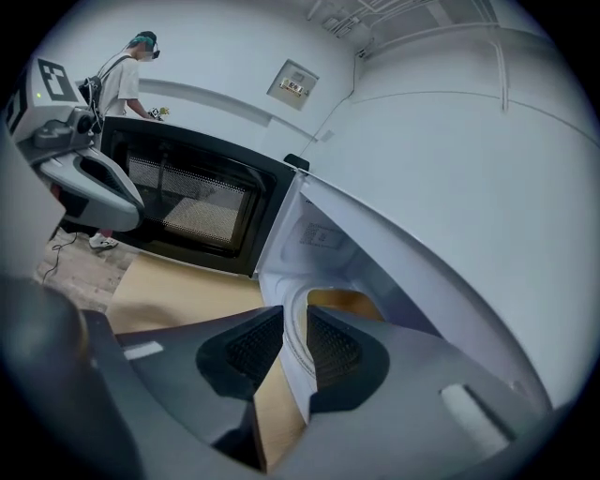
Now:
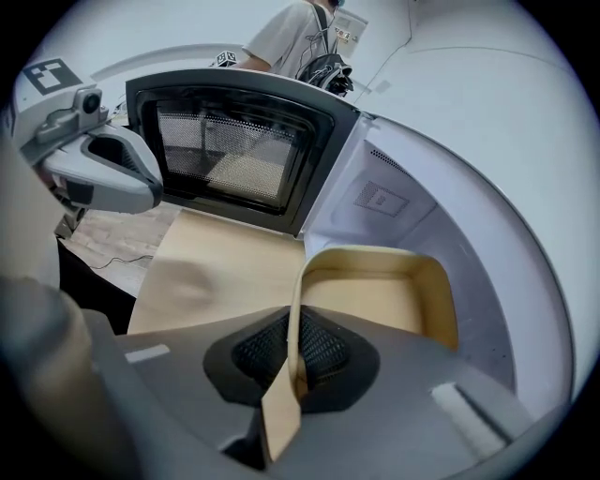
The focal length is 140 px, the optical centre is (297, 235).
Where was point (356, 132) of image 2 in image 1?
[294, 185]
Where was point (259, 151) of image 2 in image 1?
[215, 197]
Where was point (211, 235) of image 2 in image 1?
[168, 279]
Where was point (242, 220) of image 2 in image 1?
[198, 263]
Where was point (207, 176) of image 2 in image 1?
[165, 220]
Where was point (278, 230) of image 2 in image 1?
[233, 271]
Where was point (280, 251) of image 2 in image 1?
[237, 291]
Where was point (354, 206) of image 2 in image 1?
[300, 244]
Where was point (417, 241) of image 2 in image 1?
[361, 266]
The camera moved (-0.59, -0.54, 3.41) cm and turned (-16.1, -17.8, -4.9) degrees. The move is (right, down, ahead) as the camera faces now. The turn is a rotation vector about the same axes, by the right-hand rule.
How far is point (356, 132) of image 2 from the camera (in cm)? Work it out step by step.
Match in image 1: (294, 185)
Lens distortion: too large to triangulate
Estimated depth ≈ 13.8 cm
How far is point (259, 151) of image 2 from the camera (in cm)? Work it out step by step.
Match in image 1: (215, 197)
Lens distortion: too large to triangulate
Estimated depth ≈ 18.1 cm
